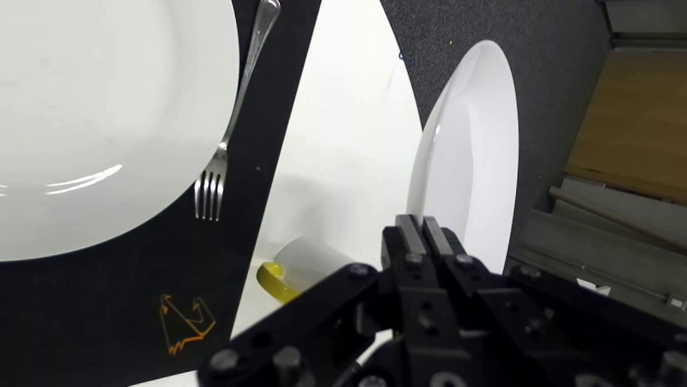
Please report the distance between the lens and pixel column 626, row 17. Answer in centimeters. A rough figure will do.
Estimated at 286 cm.
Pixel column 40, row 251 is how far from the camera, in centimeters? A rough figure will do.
About 24 cm from the camera.
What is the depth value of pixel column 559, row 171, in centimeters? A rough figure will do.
Its depth is about 326 cm.
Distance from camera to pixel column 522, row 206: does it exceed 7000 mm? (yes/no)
No
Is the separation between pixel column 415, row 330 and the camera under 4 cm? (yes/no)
No
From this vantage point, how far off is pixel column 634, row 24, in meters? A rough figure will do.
Maybe 2.89 m.
